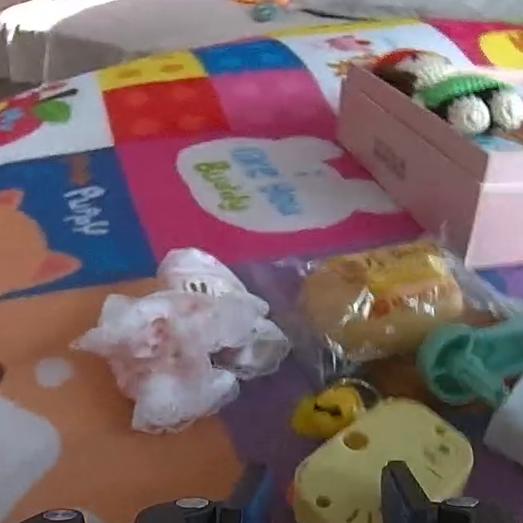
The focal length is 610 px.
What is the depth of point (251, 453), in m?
0.213
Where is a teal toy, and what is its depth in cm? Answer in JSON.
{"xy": [491, 351], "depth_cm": 23.8}
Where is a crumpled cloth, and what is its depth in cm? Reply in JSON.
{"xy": [183, 347], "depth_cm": 20.8}
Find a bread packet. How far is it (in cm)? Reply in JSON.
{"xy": [386, 299], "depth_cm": 23.8}
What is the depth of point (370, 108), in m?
0.402
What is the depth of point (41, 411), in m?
0.214
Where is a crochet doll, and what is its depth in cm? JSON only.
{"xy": [449, 92], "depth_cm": 33.9}
